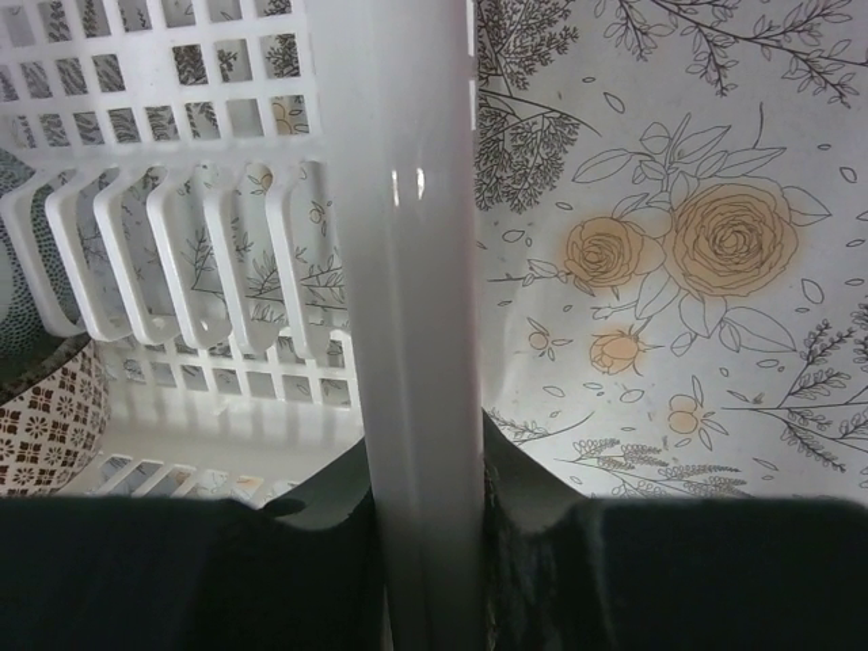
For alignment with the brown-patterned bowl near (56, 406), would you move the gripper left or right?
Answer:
Looks like left.
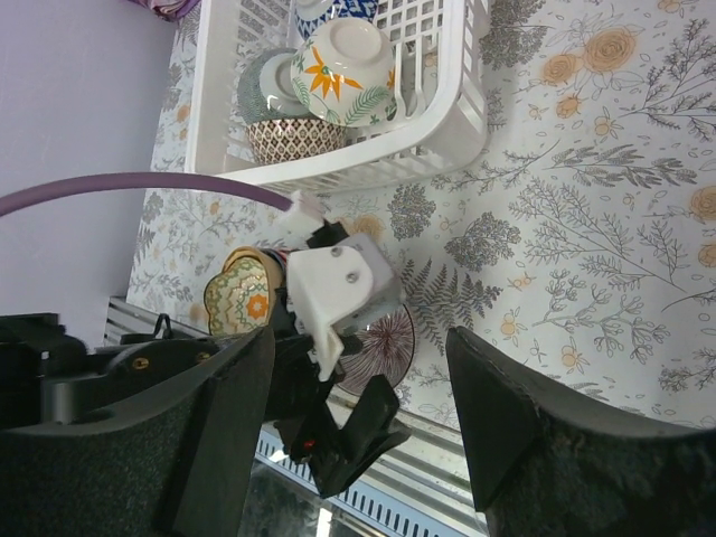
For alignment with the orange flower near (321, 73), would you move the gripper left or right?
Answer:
Looks like left.
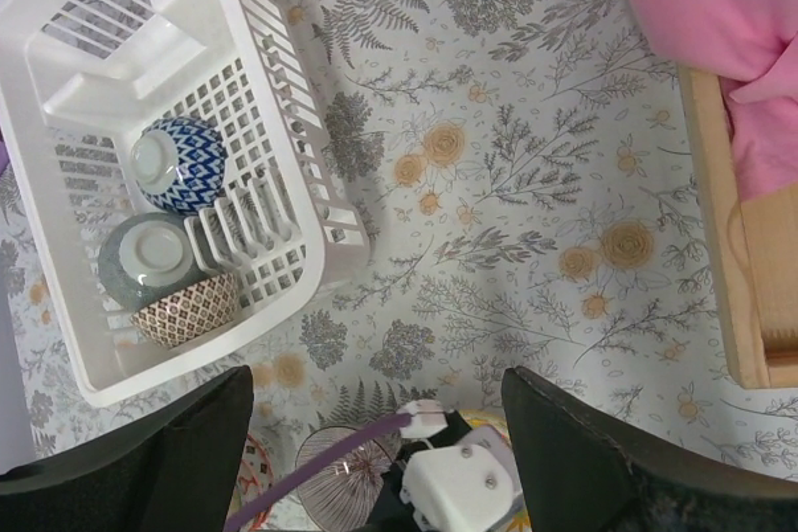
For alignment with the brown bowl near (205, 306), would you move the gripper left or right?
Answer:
Looks like left.
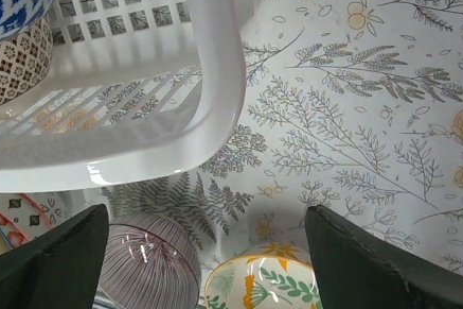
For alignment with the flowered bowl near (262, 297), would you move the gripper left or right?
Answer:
Looks like right.
